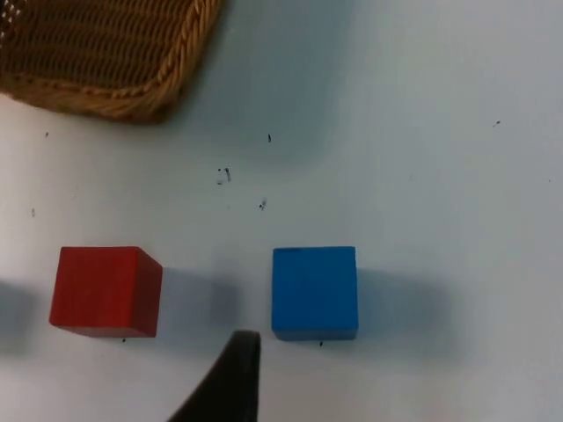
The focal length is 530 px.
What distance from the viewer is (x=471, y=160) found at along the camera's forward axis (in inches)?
15.34

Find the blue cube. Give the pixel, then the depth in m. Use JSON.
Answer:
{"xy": [313, 292], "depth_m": 0.316}

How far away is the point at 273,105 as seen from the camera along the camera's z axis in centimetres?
42.1

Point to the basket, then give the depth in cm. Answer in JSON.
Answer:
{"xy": [105, 62], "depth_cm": 43.7}

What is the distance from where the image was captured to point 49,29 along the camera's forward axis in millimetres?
453

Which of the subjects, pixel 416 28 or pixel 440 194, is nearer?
pixel 440 194

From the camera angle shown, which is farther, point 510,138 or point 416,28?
point 416,28

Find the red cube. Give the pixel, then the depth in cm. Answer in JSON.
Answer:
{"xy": [105, 290], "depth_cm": 32.7}

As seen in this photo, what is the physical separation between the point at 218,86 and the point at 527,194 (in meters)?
0.245

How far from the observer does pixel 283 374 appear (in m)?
0.350

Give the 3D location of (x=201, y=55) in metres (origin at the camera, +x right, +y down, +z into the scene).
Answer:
(-0.065, -0.141, 0.443)

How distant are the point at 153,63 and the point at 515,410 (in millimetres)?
360

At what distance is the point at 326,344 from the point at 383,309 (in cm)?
4.5

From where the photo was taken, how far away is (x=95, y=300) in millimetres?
325

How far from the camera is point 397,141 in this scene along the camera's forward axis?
0.400 meters

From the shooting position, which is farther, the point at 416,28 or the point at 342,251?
the point at 416,28

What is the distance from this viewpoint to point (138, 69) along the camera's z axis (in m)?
0.432

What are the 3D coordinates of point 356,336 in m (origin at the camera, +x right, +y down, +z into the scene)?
(0.050, 0.073, 0.354)

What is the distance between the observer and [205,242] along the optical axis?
1.270ft

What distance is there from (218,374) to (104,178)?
34.7cm
